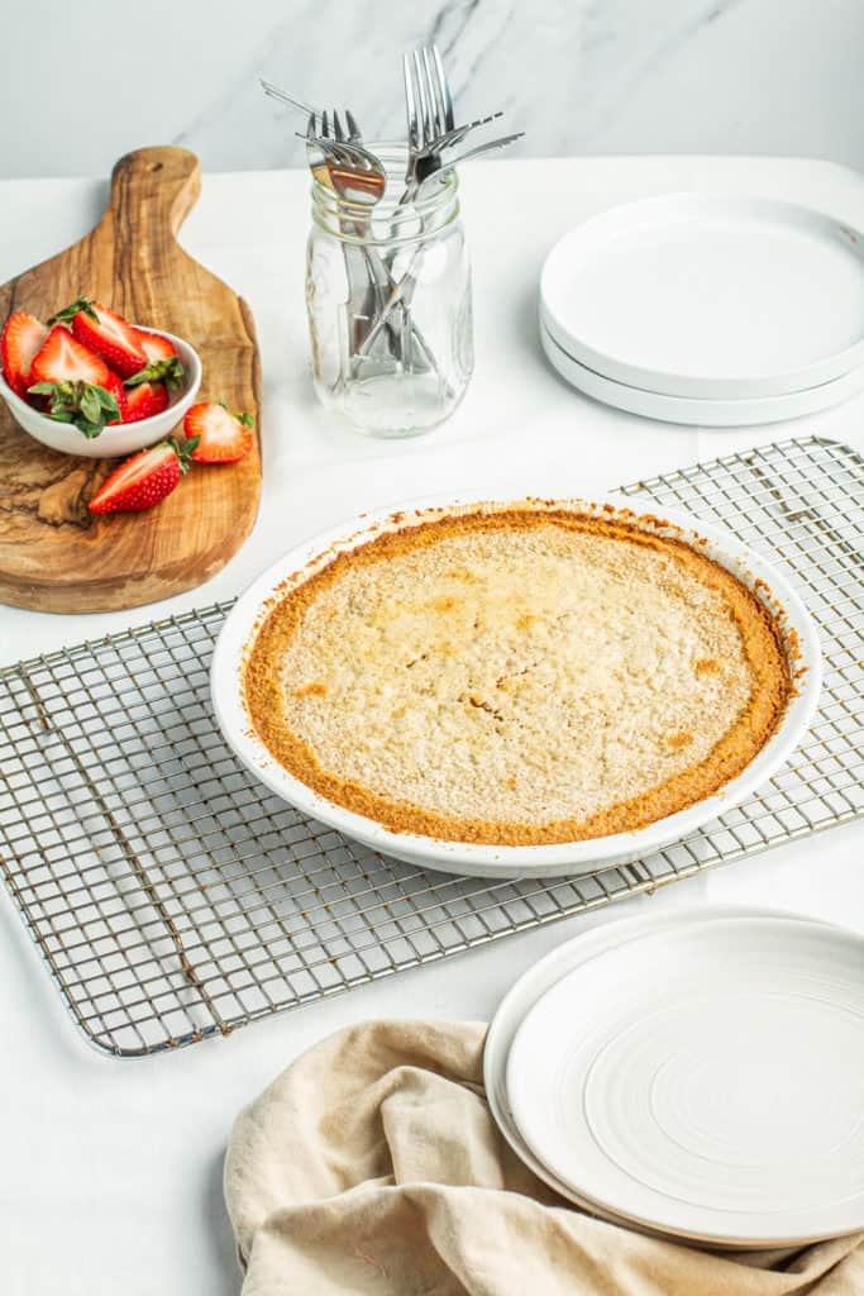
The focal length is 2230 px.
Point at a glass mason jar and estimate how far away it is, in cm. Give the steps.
Location: (388, 301)
Opposite edges: (381, 148), (396, 436)
Size in the image = sqrt((396 - 381)^2 + (436 - 148)^2) = 288 px
Real size: about 15.5 cm
Depth = focal length * real size / size in the image = 2230 * 15.5 / 288 = 120.0 cm
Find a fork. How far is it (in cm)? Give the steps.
Location: (421, 148)
Opposite edges: (364, 353), (434, 47)
Size in the image = sqrt((434 - 364)^2 + (353 - 47)^2) = 314 px
Real size: about 16.5 cm
Depth = focal length * real size / size in the image = 2230 * 16.5 / 314 = 117.2 cm
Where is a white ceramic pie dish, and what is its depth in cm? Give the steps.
Location: (495, 853)
Opposite edges: (215, 697), (816, 697)
Size in the image = 816 - 215 = 601 px
Real size: about 25.8 cm
Depth = focal length * real size / size in the image = 2230 * 25.8 / 601 = 95.7 cm
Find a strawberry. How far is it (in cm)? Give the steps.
Location: (143, 480)
Opposite edges: (91, 511), (194, 446)
Size in the image = sqrt((194 - 91)^2 + (511 - 446)^2) = 122 px
Real size: about 6.3 cm
Depth = focal length * real size / size in the image = 2230 * 6.3 / 122 = 115.2 cm
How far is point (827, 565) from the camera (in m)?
1.109
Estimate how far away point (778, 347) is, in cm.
125.9
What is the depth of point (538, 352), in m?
1.305
